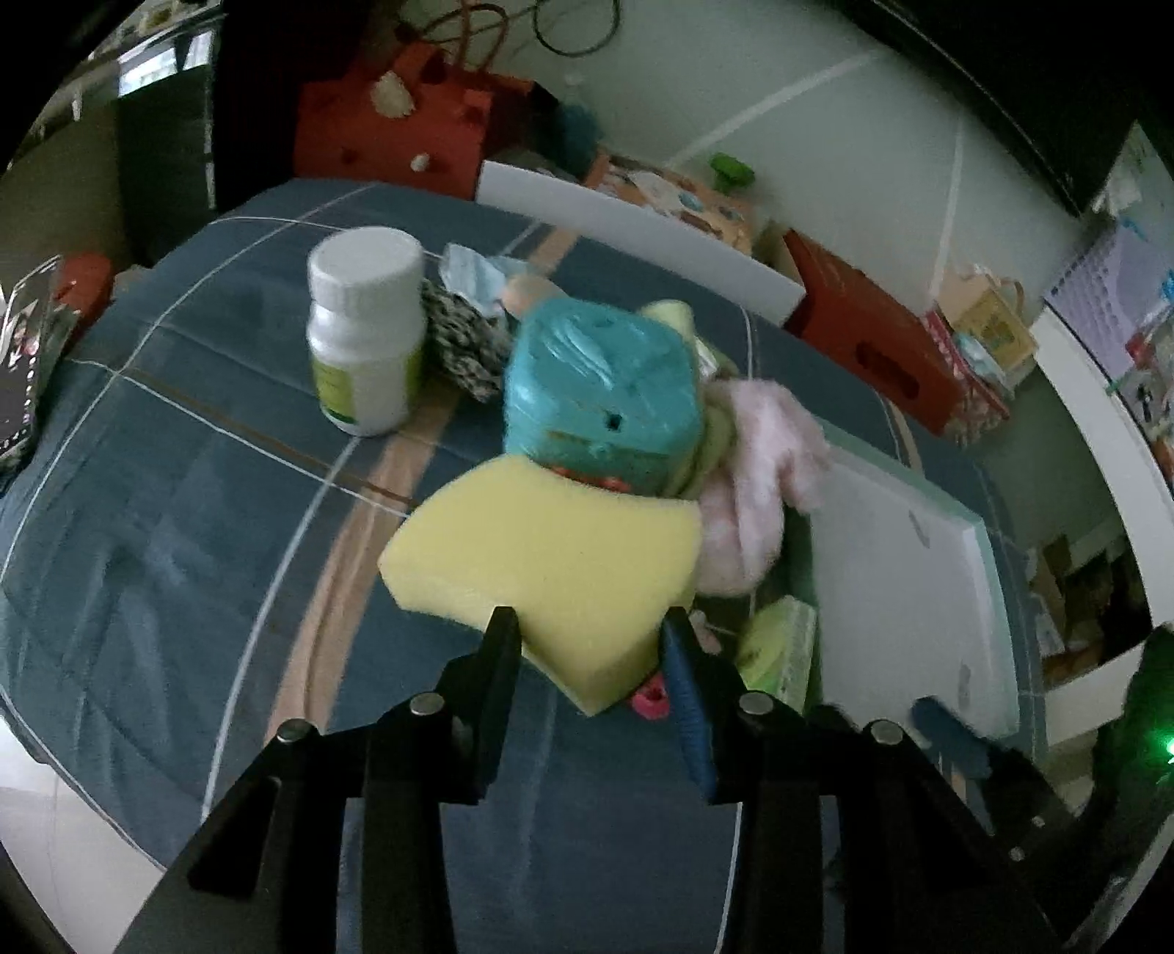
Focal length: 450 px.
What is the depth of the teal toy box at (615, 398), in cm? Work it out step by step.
True size ≈ 8.1 cm
Edges: (506, 369), (703, 422)
Size in pixels = √((703 − 506)² + (422 − 369)²) = 204 px
Distance = focal length × true size / size in pixels = 450 × 8.1 / 204 = 17.9 cm
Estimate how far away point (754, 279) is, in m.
0.450
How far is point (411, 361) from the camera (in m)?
0.196
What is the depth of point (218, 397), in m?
0.194
